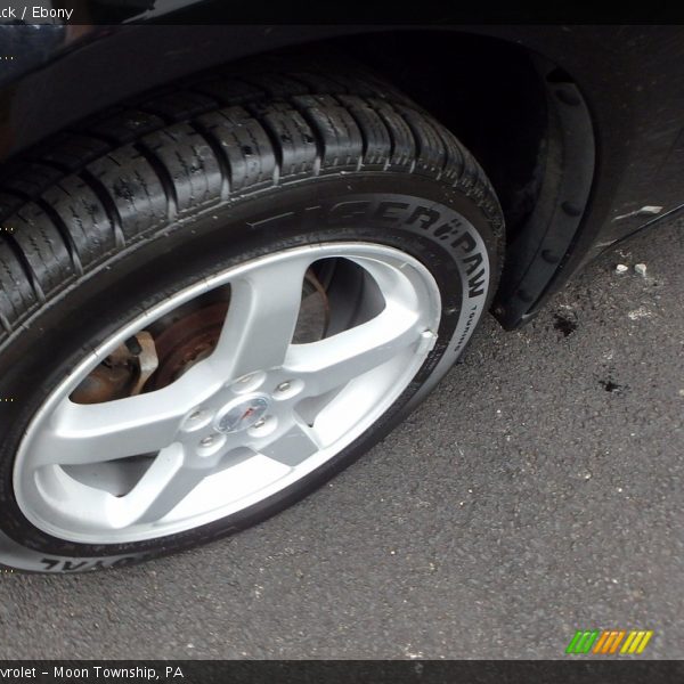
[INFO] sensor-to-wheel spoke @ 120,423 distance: 119.6 centimetres
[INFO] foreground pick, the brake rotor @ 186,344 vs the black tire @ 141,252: The black tire
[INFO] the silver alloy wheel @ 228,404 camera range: 125.2 centimetres
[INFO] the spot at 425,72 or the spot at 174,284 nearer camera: The spot at 174,284
